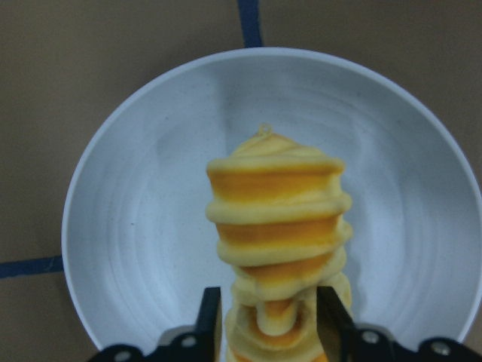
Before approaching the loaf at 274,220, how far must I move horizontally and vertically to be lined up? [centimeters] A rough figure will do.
0cm to the right and 5cm up

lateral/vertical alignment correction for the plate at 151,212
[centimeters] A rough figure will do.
6cm to the left and 4cm up

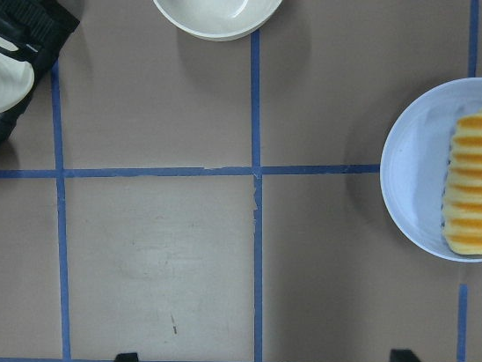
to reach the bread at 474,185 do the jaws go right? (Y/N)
Y

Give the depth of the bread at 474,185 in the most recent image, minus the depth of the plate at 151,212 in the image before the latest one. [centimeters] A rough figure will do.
24cm

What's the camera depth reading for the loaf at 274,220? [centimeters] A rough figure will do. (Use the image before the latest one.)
14cm

